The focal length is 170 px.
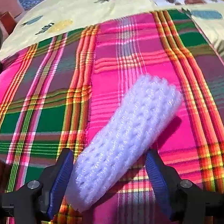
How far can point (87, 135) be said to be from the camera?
0.503 feet

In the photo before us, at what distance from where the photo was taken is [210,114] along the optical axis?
5.18 inches

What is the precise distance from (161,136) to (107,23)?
0.234 metres

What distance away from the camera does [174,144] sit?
0.127 metres

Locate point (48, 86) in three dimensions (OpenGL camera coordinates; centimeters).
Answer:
(-9.0, 3.6, -21.8)

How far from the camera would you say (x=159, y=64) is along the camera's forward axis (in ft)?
0.601

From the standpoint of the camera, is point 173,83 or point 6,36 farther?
point 6,36

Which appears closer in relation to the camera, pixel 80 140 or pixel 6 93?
pixel 80 140

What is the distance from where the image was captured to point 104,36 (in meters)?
0.246

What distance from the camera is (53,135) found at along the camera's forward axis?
0.166 meters

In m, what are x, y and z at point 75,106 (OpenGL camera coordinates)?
(-0.041, 0.006, -0.180)

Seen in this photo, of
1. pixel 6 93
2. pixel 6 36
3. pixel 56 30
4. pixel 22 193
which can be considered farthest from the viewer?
pixel 6 36

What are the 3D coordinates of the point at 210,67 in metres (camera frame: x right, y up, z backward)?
(0.114, 0.051, -0.162)

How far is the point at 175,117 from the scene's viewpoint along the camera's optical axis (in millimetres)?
141

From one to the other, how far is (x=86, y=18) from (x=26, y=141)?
1.702ft

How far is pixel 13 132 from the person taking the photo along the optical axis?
0.186 m

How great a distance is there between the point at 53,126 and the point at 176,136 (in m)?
0.126

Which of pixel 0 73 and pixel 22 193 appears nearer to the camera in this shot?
pixel 22 193

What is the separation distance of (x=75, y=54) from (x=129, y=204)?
217 mm

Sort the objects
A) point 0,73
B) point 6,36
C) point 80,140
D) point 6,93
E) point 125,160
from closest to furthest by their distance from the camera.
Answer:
1. point 125,160
2. point 80,140
3. point 6,93
4. point 0,73
5. point 6,36

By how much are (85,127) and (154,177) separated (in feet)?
0.286

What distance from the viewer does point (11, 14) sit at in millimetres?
1011

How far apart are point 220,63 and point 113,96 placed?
13.6 centimetres
